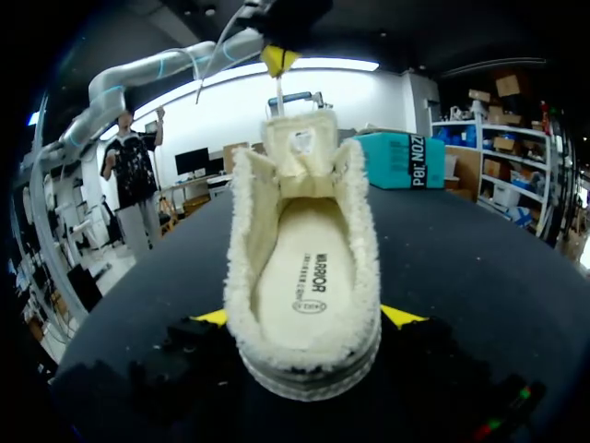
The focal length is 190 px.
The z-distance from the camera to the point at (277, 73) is 151 mm.
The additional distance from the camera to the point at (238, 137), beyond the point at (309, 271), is 2824 mm.
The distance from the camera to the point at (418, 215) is 274 mm.
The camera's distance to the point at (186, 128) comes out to 2749 mm.
